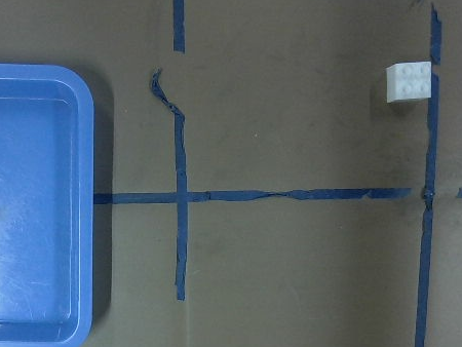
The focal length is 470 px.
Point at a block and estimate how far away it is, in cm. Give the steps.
Position in the image: (409, 78)
Edge pixels: (408, 63), (409, 100)
Apparent size = sqrt((409 - 408)^2 + (100 - 63)^2) = 37 px
Physical size: about 3.2 cm
Distance = focal length * physical size / apparent size = 470 * 3.2 / 37 = 40.6 cm
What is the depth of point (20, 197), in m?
0.457
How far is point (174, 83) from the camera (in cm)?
44.4
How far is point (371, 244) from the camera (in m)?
0.464
